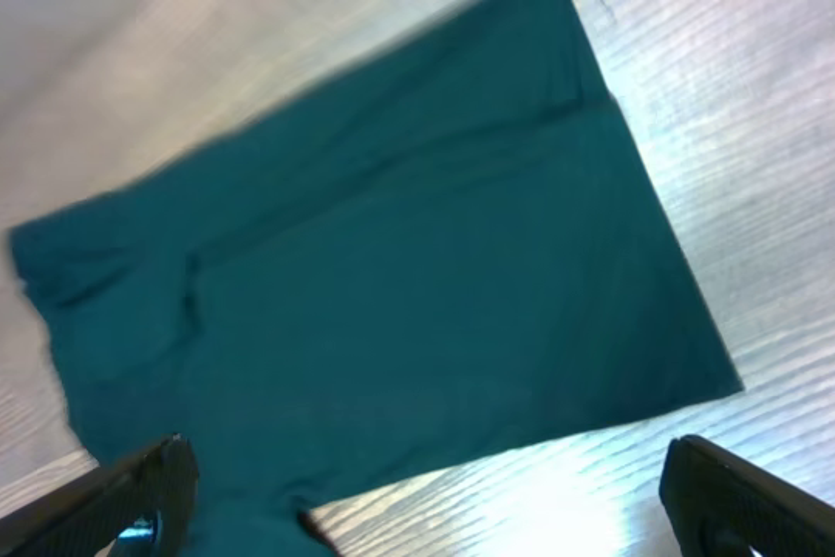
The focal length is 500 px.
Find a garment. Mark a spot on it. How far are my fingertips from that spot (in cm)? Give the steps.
Where the fingertips would meet: pixel (427, 460), depth ~ 9.5 cm
Garment: pixel (379, 299), depth ~ 43.9 cm
Ahead = object depth - fingertip depth = 43.9 - 9.5 = 34.4 cm
Right of the fingertips ~ -4.2 cm
Down from the fingertips ~ -1.5 cm
Distance = sqrt(ahead**2 + right**2 + down**2) = sqrt(34.4**2 + (-4.2)**2 + (-1.5)**2) = 34.7 cm
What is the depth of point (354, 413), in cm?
45.2
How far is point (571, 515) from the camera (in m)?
0.40
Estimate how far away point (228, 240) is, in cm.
48.3
